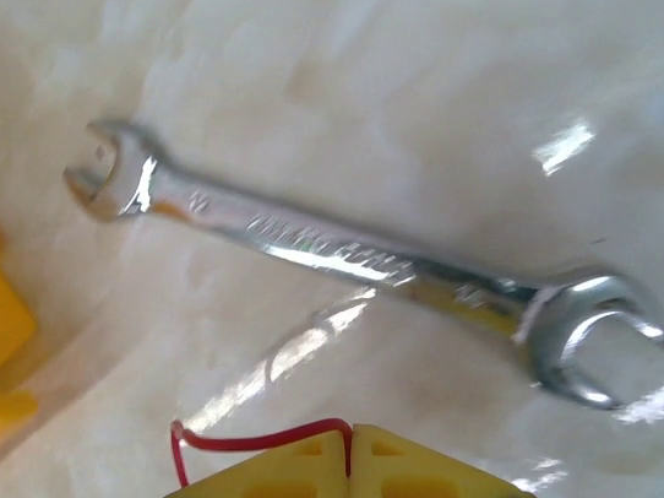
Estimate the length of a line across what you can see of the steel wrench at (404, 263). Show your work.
Actual size ≈ 12.2 cm
Edge pixels: (116, 153), (587, 333)
Size in the image = √((587 − 116)² + (333 − 153)²) = 504 px
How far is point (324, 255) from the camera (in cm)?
11.7
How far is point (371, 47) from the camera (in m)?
0.111
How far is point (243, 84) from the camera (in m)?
0.120
